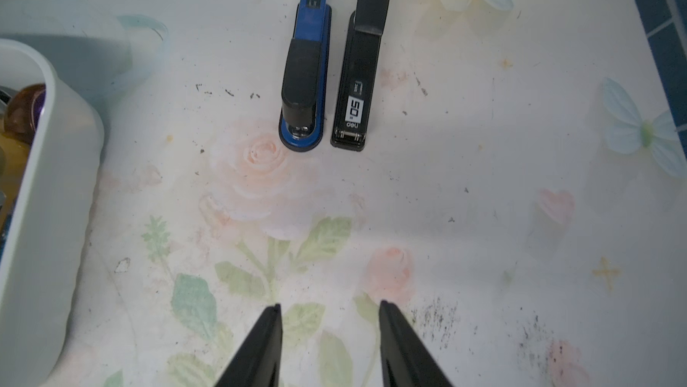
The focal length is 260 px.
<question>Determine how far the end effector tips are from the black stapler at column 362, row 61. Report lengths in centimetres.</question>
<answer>Distance is 18.8 cm.</answer>
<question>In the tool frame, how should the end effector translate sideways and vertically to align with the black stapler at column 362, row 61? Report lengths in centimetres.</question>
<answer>Move the gripper 3.4 cm right and 6.4 cm up.</answer>
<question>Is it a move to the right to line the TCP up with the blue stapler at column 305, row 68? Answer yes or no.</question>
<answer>no</answer>
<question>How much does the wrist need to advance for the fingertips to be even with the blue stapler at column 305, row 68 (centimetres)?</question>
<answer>The blue stapler at column 305, row 68 is 15.2 cm ahead.</answer>
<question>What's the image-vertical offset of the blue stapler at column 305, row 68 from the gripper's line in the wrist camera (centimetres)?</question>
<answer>6.1 cm up in the tool frame.</answer>
